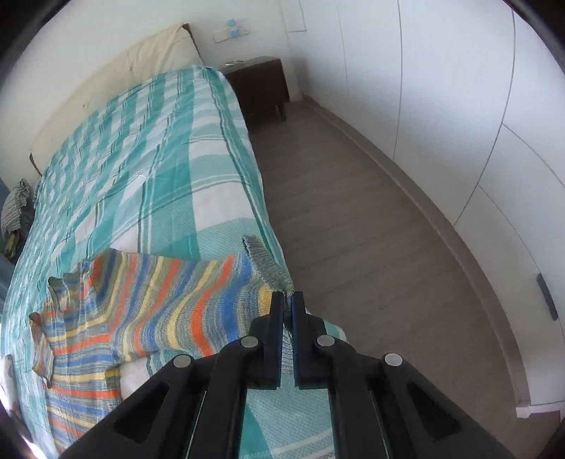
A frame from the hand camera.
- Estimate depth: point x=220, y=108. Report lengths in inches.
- 22.8 in
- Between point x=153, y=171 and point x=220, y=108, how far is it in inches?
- 14.5 in
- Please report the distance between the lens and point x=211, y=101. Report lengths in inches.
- 23.4 in
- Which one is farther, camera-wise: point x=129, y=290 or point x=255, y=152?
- point x=255, y=152
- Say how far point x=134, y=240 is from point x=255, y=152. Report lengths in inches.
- 41.8 in
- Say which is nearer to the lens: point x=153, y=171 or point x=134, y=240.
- point x=134, y=240
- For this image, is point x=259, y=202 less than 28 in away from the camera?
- yes
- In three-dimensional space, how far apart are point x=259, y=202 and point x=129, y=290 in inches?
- 8.1 in
